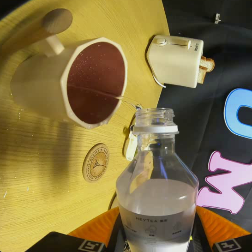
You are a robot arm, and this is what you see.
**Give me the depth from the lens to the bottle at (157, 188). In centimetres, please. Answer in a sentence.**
The camera sees the bottle at (157, 188) at a depth of 8.5cm.

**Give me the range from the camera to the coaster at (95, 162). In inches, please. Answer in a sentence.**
The range from the camera to the coaster at (95, 162) is 11.4in.

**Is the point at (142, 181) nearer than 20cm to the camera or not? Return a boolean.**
true

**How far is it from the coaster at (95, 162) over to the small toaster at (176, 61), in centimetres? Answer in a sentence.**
The actual distance between the coaster at (95, 162) and the small toaster at (176, 61) is close to 37.4cm.

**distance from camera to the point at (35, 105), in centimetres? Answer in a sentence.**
Along the camera's viewing axis, the point at (35, 105) is 11.0cm out.

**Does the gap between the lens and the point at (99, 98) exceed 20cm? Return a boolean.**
false

